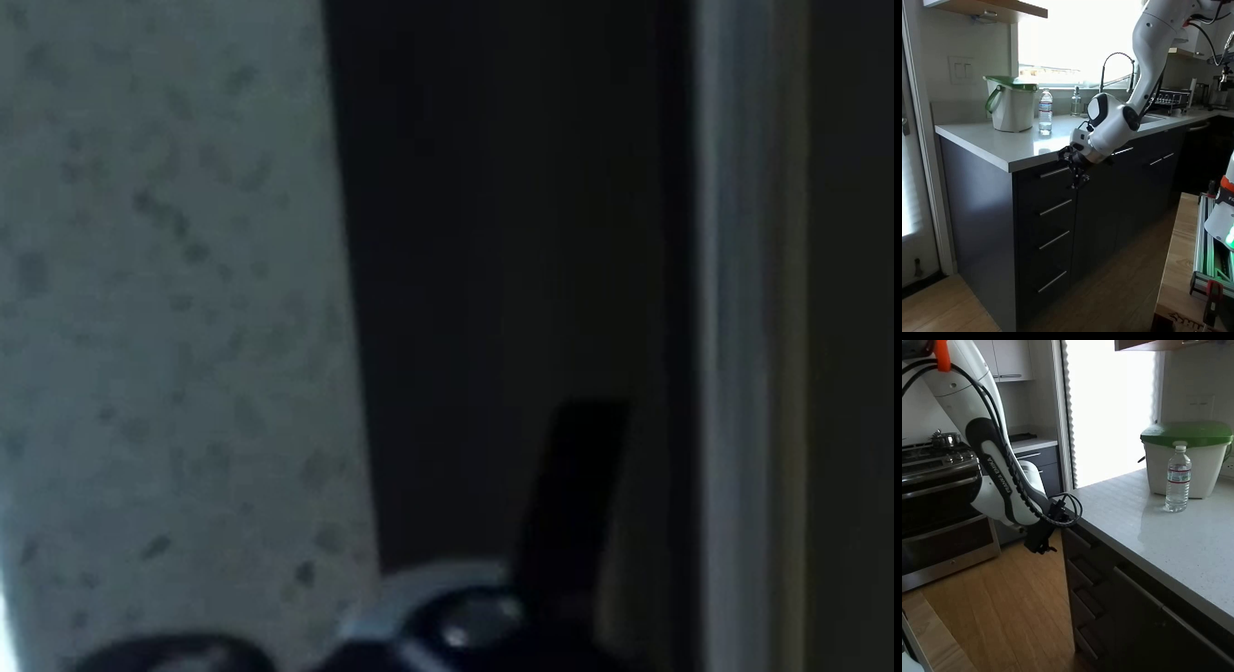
Which is further into the scene, the counter at (108, 59) or the surface at (827, 43)?
the surface at (827, 43)
What is the direct line distance between the surface at (72, 237) and the counter at (108, 59) (mm)?
about 15 mm
How far does the camera sit from the surface at (72, 237) (mm)?
about 139 mm
What's the depth of the surface at (782, 319) in this frame (mm)?
about 174 mm
